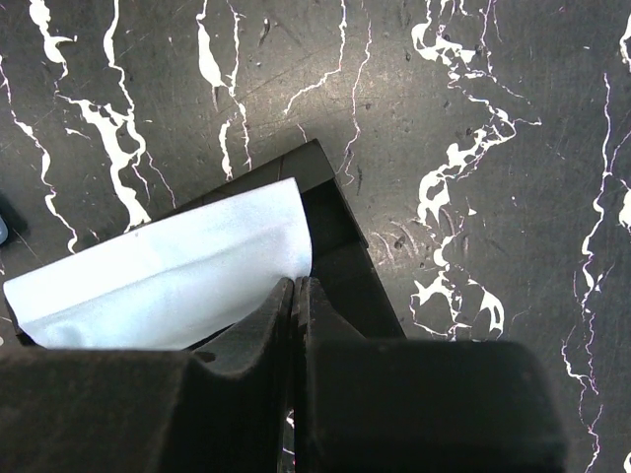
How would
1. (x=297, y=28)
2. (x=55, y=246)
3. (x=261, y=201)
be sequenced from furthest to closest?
(x=55, y=246)
(x=297, y=28)
(x=261, y=201)

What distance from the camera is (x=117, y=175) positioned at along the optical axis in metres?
0.19

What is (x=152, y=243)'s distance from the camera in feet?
0.53

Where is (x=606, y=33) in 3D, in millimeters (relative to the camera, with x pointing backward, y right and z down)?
(-179, 135, -96)

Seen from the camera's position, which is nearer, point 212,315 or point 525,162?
point 212,315

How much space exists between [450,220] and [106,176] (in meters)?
0.17

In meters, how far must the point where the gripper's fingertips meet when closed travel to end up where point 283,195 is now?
0.03

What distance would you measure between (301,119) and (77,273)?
0.399 feet

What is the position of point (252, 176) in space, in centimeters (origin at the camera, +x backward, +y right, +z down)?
(-16.5, -2.7, -2.7)

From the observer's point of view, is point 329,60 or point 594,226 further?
point 594,226

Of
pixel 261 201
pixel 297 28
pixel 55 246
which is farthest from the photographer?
pixel 55 246

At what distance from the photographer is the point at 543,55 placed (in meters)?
0.18

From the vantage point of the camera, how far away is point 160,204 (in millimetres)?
192

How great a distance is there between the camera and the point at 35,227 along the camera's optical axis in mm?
193

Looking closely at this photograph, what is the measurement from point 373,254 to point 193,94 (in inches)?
4.62

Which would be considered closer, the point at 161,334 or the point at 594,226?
the point at 161,334

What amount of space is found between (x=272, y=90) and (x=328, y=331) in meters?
0.13

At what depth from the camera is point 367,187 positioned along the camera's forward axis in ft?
0.64

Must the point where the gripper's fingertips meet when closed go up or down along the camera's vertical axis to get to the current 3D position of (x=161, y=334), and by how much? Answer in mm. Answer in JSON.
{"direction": "down", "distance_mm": 24}

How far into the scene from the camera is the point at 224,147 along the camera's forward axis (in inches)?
7.34

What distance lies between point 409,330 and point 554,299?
0.08 meters

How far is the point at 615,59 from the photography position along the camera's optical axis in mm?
182

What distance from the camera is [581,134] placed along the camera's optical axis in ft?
0.62

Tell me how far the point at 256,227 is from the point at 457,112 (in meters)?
0.11

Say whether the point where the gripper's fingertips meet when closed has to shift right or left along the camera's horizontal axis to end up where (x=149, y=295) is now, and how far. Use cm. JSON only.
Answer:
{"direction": "left", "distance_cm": 6.3}

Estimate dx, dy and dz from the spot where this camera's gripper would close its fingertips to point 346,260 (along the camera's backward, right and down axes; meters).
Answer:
(-0.045, 0.023, -0.007)

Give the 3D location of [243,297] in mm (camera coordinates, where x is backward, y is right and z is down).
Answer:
(-159, -30, 23)
